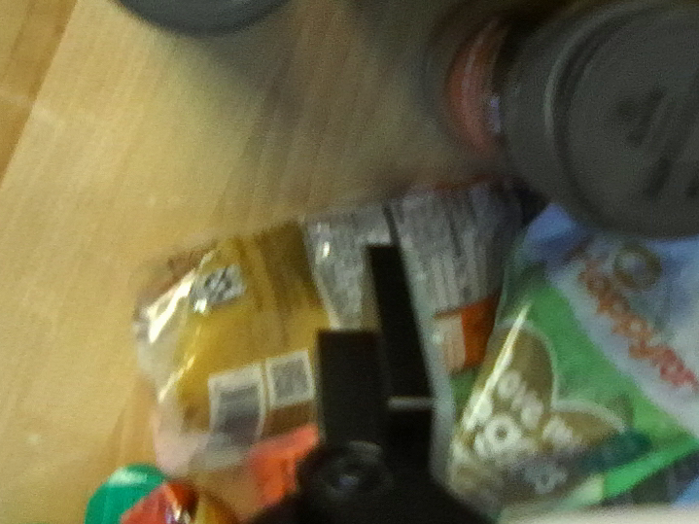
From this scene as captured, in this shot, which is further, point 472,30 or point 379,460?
point 472,30

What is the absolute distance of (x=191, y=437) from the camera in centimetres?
26.9

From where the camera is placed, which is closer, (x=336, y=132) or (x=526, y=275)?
(x=526, y=275)

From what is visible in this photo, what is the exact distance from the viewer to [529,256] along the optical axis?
26.1 centimetres

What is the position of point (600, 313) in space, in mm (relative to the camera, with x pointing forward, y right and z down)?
(254, 61, 13)

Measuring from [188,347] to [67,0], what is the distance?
97mm

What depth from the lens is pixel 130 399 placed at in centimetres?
29.5

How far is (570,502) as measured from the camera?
0.914 ft

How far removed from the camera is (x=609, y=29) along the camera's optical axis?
17.6 cm

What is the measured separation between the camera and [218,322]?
0.261 metres

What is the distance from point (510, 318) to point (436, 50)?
0.078m

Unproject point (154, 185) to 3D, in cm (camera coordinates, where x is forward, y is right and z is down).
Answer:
(28.0, -5.4, -2.1)

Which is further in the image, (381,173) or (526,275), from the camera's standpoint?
(381,173)

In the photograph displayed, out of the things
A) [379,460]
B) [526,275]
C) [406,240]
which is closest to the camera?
[379,460]

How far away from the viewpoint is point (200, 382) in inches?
10.14

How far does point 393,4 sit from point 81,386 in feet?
0.457

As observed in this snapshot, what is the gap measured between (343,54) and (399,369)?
164 mm

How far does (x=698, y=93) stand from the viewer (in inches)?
7.04

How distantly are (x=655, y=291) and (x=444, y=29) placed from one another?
90 mm

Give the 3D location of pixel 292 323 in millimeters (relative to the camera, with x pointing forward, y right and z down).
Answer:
(269, -15, 16)

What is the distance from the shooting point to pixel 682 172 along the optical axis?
7.16 inches

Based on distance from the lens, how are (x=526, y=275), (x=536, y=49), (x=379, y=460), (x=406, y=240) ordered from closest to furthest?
(x=379, y=460) → (x=536, y=49) → (x=526, y=275) → (x=406, y=240)
